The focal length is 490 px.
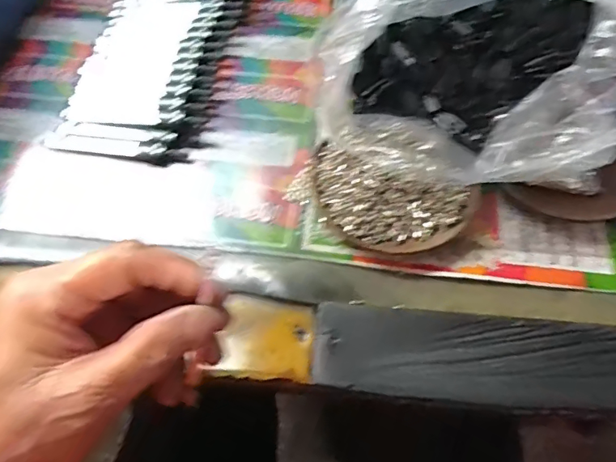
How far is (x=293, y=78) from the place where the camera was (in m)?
0.41

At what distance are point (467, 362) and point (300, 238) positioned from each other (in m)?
0.13

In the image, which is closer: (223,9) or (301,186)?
(301,186)

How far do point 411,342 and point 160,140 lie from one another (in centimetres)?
23.1

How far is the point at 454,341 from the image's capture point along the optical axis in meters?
0.30

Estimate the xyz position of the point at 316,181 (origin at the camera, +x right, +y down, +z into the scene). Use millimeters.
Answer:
(7, -36, 342)

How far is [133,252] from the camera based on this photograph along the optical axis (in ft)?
0.66

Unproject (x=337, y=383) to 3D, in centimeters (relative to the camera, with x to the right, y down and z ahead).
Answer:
(1.7, 8.7, 29.4)

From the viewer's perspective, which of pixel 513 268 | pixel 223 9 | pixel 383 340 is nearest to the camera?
pixel 383 340

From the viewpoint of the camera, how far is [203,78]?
0.39m

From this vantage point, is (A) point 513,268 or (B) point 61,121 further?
(B) point 61,121

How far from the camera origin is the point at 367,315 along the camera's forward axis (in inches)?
12.03

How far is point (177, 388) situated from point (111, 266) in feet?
0.23

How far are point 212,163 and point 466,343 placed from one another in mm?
217

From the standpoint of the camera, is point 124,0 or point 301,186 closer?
point 301,186

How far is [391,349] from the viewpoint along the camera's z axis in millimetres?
295

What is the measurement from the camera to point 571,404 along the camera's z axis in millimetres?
290

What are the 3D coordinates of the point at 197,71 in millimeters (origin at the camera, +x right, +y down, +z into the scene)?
(-91, -132, 389)

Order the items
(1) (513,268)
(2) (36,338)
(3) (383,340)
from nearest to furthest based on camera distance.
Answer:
(2) (36,338)
(3) (383,340)
(1) (513,268)

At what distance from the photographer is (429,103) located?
1.220 feet

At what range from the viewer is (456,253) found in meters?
0.33

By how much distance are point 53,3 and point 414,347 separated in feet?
1.47

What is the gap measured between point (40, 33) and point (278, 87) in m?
0.23
